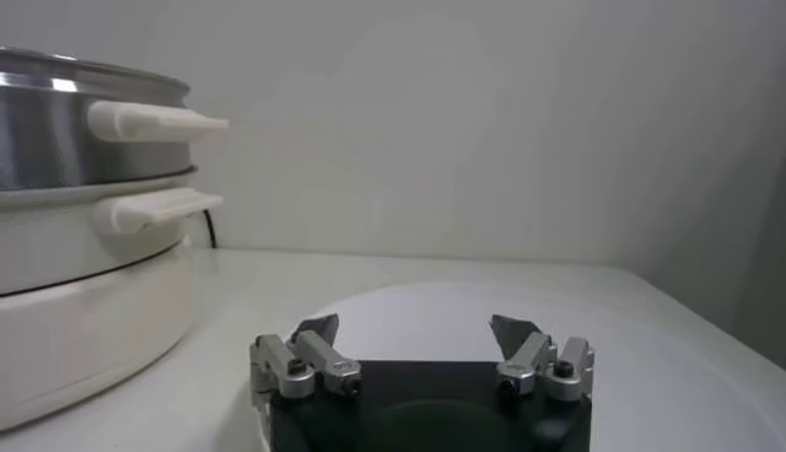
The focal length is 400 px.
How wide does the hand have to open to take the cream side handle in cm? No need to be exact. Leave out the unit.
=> 2
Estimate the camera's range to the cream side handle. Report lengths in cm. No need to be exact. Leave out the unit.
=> 25
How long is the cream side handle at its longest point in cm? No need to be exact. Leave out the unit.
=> 9
